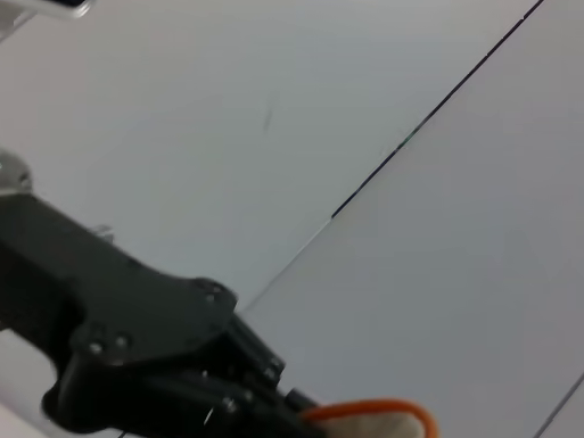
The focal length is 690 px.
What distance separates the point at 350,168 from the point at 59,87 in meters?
0.360

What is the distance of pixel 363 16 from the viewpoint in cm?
81.8

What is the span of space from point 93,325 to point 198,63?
566 millimetres

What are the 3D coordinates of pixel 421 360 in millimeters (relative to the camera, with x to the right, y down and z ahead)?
(128, 139, 676)

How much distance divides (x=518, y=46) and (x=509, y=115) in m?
0.117

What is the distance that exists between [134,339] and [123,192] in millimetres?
545

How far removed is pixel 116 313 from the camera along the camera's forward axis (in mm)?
216

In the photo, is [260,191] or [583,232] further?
[260,191]

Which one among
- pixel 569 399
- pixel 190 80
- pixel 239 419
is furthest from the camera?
pixel 190 80

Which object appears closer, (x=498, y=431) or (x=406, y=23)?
(x=498, y=431)

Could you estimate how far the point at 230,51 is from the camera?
0.751 m

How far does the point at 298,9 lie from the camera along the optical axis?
2.548ft

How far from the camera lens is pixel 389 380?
0.679 m

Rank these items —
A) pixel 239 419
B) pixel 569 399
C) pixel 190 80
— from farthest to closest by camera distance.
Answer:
pixel 190 80 > pixel 569 399 > pixel 239 419

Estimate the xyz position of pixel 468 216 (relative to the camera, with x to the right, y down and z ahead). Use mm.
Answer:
(194, -2, 753)

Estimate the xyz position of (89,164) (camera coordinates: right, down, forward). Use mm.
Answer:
(-205, -55, 708)

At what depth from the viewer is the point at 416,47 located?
0.862m

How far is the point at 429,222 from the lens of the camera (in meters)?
0.778

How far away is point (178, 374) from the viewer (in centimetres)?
21.4

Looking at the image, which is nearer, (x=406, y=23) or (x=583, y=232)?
(x=583, y=232)

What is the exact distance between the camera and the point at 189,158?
763 mm

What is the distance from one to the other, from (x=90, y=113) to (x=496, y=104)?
468 mm

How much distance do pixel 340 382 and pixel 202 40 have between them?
1.266 ft
